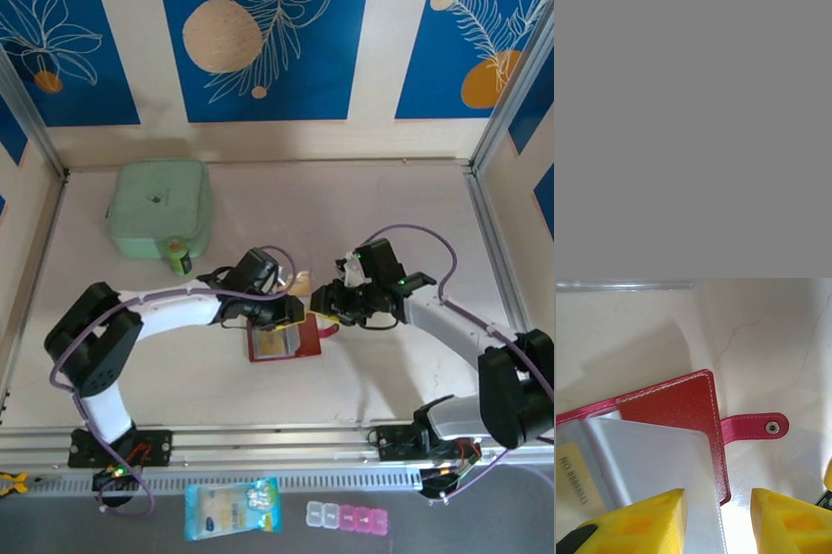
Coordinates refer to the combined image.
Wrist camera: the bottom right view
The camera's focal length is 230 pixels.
<question>What's the approach distance from the fingertips to the pocket at pixel (658, 462)?</question>
<answer>Around 3.7 centimeters forward.</answer>
<question>To point the jaws dead-on at the card at pixel (559, 470), how much should they move horizontally and vertically in the gripper's own frame?</question>
<answer>Just 6.6 centimeters to the left and 1.1 centimeters up.</answer>
<question>right shift needed to reach the pocket at pixel (658, 462)? Answer yes or no.</question>
<answer>no</answer>
